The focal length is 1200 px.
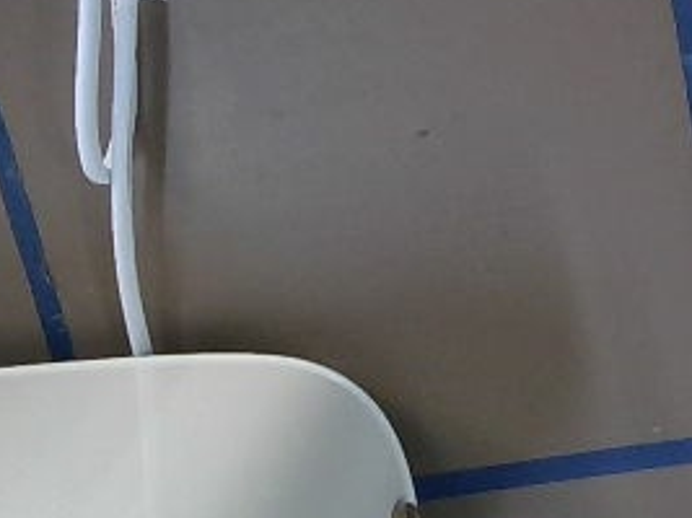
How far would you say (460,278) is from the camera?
0.417 metres

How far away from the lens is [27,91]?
0.428 m

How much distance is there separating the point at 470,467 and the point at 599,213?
0.107 metres

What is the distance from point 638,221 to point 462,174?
6.1 centimetres

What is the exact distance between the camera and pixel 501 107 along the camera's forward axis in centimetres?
39.4

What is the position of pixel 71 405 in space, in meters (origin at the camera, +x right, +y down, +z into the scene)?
(-0.091, 0.048, 0.410)

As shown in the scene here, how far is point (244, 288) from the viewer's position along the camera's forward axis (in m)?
0.435

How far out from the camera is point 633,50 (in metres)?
0.379

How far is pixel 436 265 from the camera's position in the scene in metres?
0.417

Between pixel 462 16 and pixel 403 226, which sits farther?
pixel 403 226

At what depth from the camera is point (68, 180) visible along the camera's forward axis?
436 mm

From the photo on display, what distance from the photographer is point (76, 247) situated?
0.444m

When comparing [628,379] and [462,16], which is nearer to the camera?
[462,16]

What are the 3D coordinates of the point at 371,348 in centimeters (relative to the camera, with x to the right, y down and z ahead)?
(0.9, 3.2, 43.2)

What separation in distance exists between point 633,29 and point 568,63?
0.023m

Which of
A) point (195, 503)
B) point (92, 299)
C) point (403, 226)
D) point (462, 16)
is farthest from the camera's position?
point (92, 299)

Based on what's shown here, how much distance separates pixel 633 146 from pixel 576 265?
0.046m

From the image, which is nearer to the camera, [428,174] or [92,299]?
[428,174]

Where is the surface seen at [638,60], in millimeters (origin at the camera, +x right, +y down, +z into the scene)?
(95, -64, 380)

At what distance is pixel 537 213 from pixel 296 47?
0.325ft

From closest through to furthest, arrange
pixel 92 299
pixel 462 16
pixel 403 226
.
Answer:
pixel 462 16
pixel 403 226
pixel 92 299

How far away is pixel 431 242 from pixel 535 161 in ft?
0.152

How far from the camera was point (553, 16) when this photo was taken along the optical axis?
381mm
